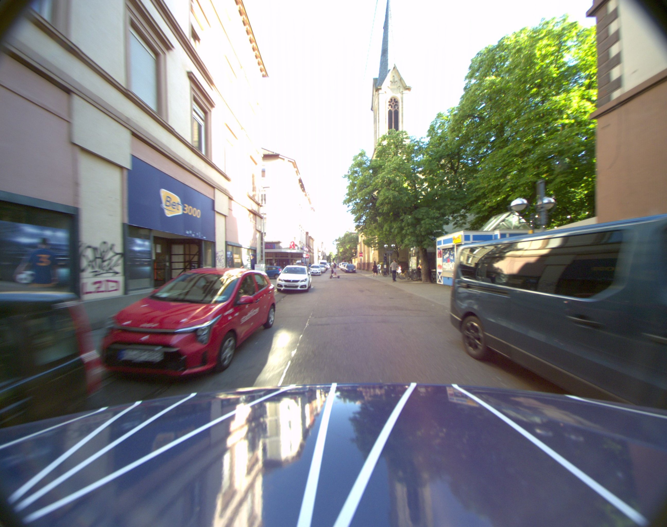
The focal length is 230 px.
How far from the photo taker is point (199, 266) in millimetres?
9457

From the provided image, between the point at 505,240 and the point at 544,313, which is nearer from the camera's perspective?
the point at 544,313

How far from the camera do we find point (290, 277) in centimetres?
1298

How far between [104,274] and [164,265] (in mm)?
5770

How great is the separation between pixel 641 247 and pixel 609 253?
0.20 m

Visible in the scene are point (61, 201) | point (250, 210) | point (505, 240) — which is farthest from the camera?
point (250, 210)

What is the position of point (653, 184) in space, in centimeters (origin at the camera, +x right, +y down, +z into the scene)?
(641, -164, 472)

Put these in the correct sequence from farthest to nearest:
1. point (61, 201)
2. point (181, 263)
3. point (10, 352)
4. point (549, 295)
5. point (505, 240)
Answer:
1. point (505, 240)
2. point (181, 263)
3. point (61, 201)
4. point (549, 295)
5. point (10, 352)

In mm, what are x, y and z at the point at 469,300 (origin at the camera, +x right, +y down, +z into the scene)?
(2281, 585, 3964)

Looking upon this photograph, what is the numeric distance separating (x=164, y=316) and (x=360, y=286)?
13762 mm

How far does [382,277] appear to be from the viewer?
27.3 m

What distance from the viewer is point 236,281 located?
4503mm

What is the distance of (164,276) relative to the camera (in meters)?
9.25

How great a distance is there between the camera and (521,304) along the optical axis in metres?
2.81

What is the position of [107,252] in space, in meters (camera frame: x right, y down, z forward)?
(-5.39, -0.32, 5.56)

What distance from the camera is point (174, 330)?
3.09 metres

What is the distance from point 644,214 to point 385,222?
13749 millimetres

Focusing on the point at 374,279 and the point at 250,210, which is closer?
the point at 250,210

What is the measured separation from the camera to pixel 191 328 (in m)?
3.20

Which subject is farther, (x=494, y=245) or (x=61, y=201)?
(x=494, y=245)

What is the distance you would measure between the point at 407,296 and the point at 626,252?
999cm

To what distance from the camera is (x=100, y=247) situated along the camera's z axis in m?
5.38

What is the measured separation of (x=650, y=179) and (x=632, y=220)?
33.1 inches
